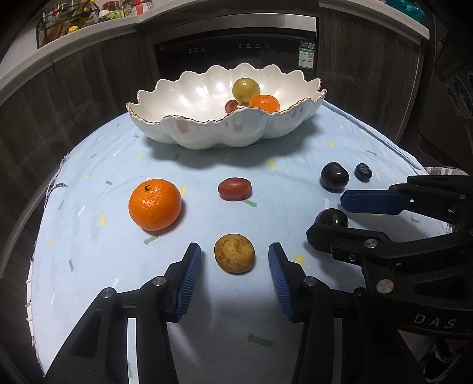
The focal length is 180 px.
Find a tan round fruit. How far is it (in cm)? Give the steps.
Location: (233, 250)
Edge pixels: (214, 253), (254, 253)
Apparent size = 254 − 214 = 40 px
Real size ≈ 2.5 cm
Distance = focal length × real size ÷ apparent size = 180 × 2.5 ÷ 40 = 11.2 cm
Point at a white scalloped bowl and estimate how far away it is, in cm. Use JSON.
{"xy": [197, 96], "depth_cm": 30.7}
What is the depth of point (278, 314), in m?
0.096
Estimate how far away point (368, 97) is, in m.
0.355
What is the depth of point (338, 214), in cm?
11.4
